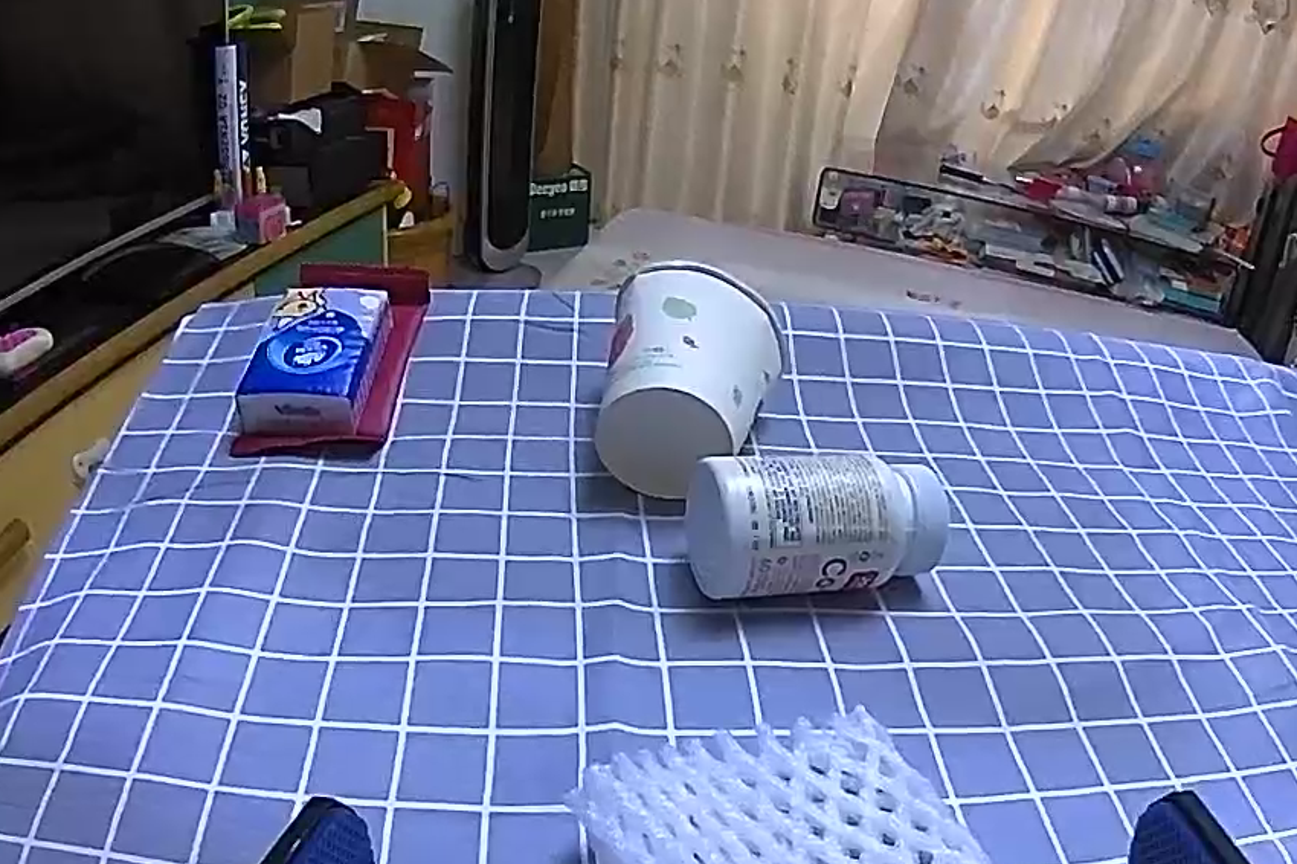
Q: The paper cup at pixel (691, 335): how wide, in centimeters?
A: About 6.1 cm.
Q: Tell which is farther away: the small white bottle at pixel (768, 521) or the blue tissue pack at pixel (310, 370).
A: The blue tissue pack.
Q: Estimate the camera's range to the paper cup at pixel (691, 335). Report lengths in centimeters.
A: About 35.4 cm.
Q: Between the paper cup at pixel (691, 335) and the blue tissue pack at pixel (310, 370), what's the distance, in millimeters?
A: About 160 mm.
